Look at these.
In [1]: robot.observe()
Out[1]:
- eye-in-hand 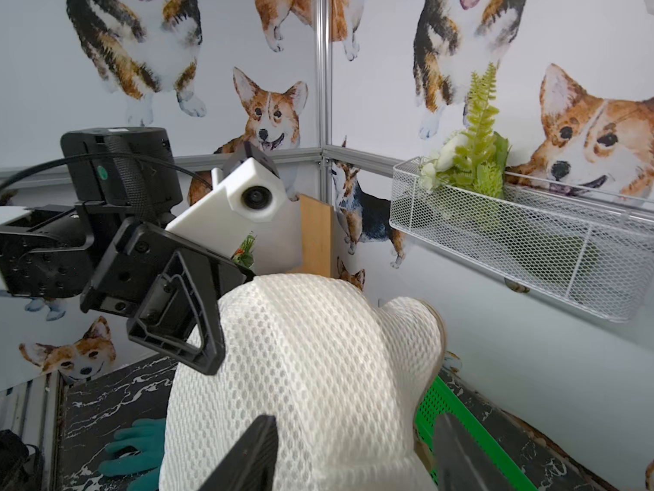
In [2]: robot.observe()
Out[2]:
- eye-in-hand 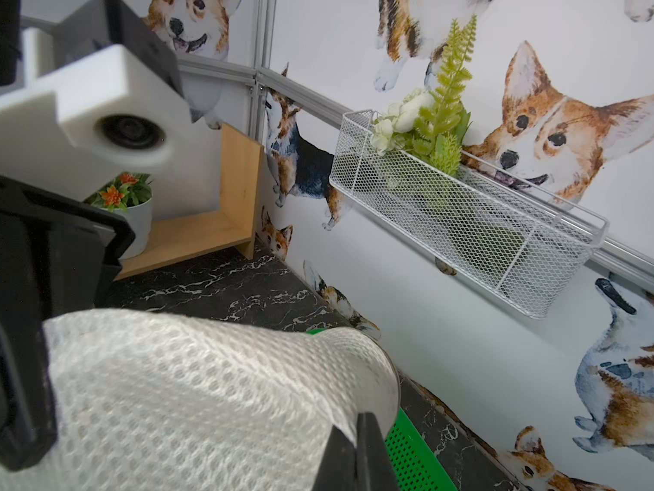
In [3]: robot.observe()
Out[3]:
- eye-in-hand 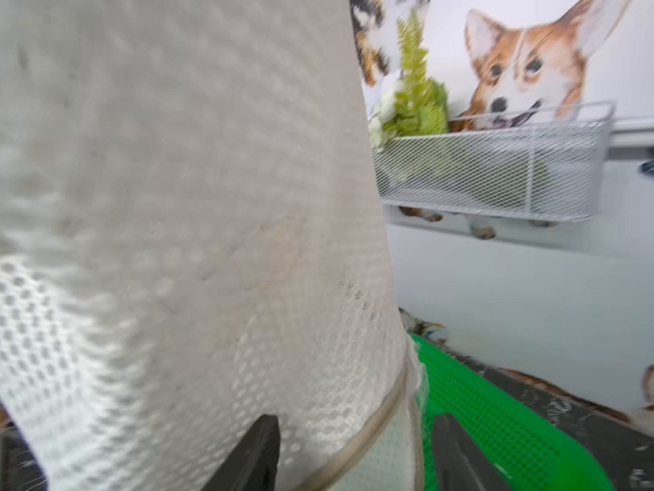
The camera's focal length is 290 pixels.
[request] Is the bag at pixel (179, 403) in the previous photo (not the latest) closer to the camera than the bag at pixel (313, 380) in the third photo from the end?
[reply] Yep.
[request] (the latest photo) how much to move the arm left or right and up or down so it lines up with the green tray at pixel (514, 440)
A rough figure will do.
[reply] Right 220 mm, down 301 mm.
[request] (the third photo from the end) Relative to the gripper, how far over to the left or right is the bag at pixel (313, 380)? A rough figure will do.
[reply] Left 22 mm.
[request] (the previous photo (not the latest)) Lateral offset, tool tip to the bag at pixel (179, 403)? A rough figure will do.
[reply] Left 60 mm.
